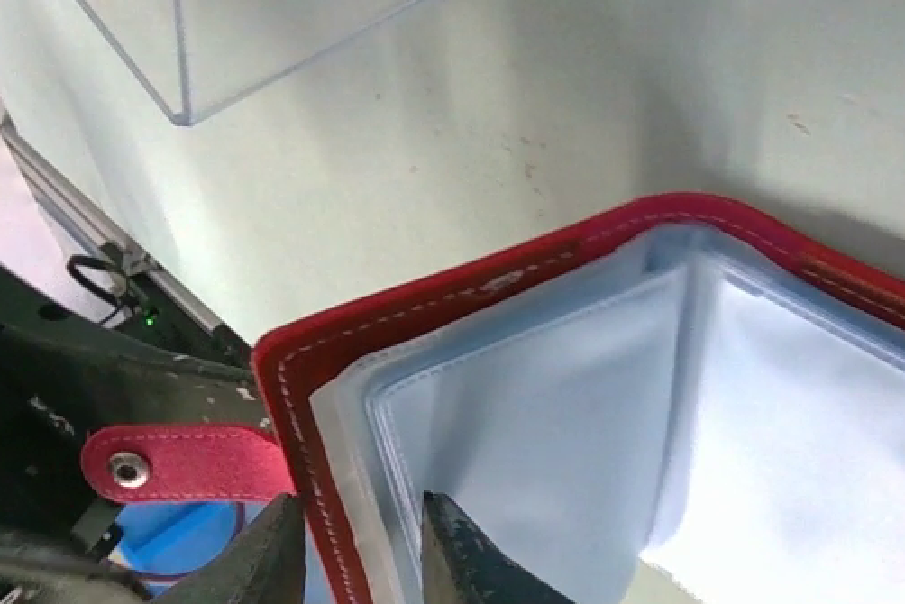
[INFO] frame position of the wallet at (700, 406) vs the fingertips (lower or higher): higher
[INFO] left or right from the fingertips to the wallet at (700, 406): right
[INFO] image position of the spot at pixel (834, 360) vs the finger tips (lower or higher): higher
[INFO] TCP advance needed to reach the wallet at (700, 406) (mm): 18
